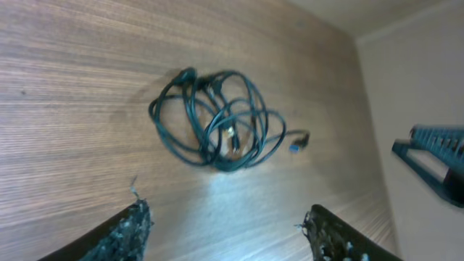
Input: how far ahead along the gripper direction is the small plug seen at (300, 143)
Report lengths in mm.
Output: 359 mm
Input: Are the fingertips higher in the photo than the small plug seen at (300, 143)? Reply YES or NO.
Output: NO
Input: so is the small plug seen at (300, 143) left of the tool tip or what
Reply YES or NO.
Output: NO
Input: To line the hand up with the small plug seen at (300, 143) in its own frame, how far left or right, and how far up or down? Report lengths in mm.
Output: 142 mm to the right / 168 mm down
